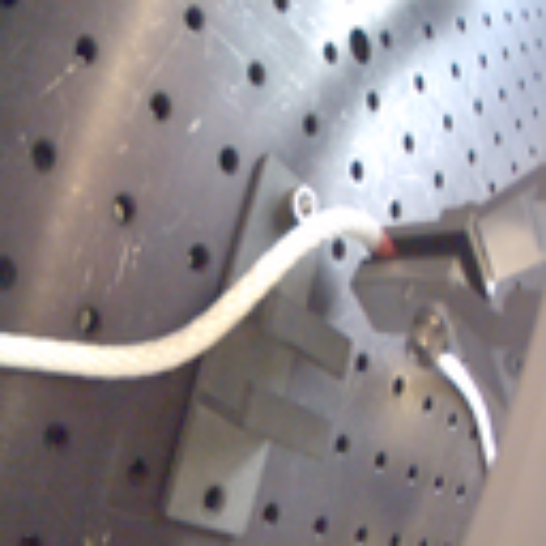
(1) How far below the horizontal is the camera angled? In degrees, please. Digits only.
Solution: 55
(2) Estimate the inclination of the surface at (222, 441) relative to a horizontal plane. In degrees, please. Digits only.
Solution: 1
